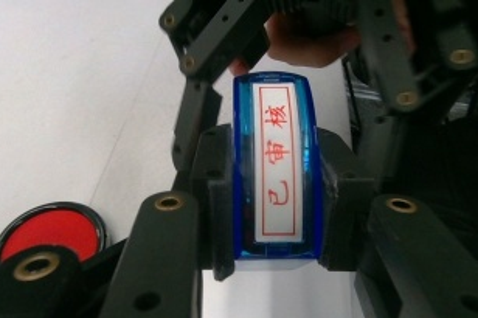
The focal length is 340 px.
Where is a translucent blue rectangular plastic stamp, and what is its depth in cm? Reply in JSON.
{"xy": [277, 176], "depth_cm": 9.7}
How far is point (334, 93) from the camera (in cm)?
33.6
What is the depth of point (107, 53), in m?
0.34
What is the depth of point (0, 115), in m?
0.28
